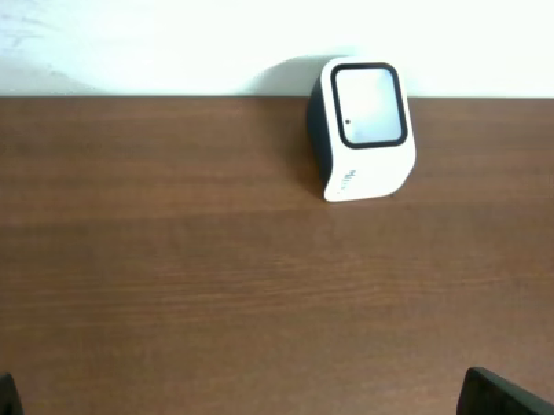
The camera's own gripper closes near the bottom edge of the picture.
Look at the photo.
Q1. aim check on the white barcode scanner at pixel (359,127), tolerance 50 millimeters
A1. nope

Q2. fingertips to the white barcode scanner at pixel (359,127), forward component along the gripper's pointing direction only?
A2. 37.5 centimeters

